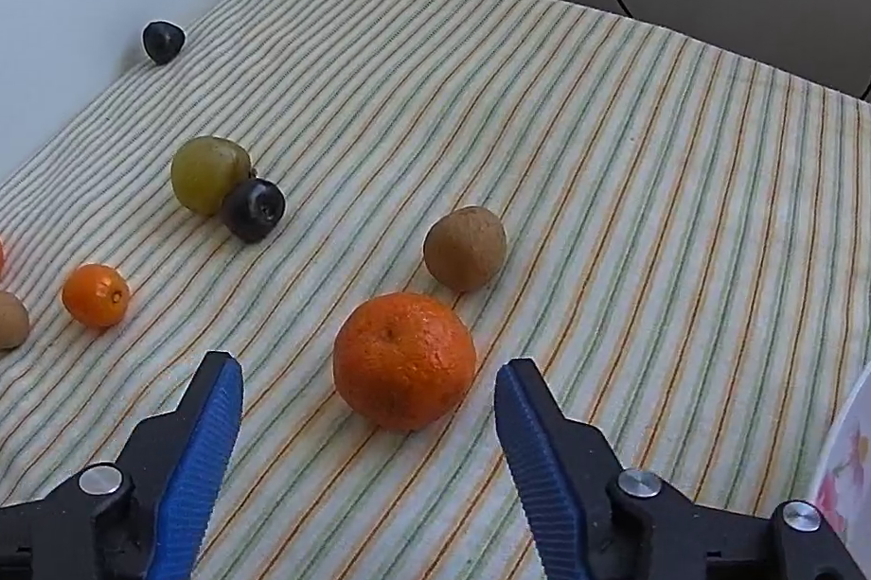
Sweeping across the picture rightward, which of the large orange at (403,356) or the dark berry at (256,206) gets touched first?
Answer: the dark berry
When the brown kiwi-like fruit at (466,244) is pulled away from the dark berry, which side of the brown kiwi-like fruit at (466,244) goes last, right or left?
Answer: left
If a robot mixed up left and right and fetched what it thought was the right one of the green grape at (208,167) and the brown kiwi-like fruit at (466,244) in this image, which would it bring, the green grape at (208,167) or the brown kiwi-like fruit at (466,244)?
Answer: the green grape
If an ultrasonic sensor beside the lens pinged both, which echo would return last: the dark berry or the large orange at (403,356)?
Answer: the dark berry
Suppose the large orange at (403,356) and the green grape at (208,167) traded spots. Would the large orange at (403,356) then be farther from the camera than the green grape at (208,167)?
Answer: yes
